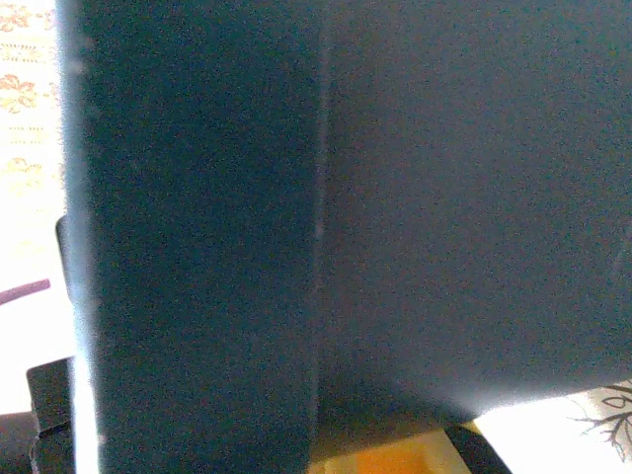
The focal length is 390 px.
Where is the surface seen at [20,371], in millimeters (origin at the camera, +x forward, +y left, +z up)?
(631, 495, -224)

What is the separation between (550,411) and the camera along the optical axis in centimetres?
8.5

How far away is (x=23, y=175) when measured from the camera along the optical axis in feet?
2.128

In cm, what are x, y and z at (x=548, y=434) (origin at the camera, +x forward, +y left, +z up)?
(8.6, -5.2, -4.5)

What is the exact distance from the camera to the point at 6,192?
0.639 meters

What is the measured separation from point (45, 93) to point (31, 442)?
0.689 meters

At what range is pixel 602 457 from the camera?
0.076 meters

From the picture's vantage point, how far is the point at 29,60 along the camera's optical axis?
65.9 cm

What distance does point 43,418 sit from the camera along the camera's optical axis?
138mm

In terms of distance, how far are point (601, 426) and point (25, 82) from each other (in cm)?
86.2

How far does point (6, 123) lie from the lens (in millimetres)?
644

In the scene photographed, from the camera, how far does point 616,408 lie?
0.072 meters

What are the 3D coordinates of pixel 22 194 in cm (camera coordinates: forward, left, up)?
(64.7, 50.4, 7.2)

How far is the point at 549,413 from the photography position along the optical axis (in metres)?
0.085
